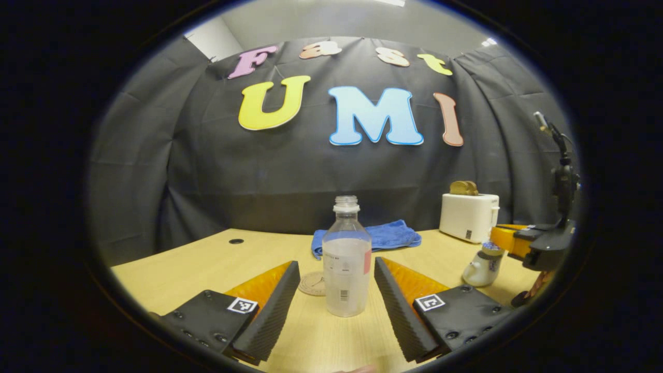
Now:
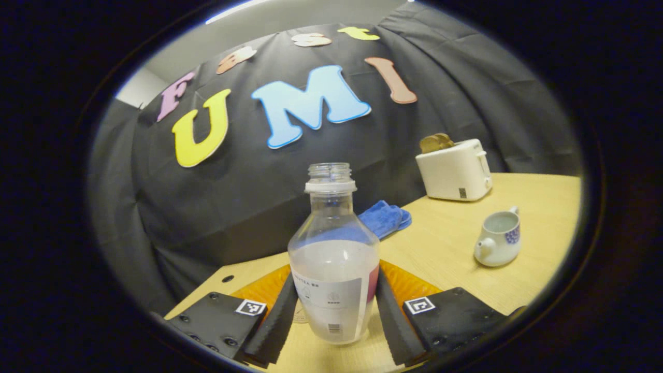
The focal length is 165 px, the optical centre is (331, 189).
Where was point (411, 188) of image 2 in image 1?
[429, 218]
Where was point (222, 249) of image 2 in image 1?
[242, 212]
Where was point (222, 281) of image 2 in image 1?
[230, 241]
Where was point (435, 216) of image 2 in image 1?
[440, 246]
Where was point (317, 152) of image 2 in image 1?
[366, 161]
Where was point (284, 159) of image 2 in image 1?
[338, 156]
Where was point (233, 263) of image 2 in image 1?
[245, 229]
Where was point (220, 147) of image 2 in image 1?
[285, 124]
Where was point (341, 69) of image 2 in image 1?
[411, 96]
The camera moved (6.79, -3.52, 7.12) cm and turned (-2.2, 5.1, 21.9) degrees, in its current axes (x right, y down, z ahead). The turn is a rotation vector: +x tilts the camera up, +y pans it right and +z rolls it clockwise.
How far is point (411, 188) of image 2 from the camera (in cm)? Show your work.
In image 1: (429, 218)
Lens distortion: too large to triangulate
Estimated depth: about 54.1 cm
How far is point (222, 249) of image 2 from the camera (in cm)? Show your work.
In image 1: (242, 212)
Lens distortion: too large to triangulate
Estimated depth: about 50.8 cm
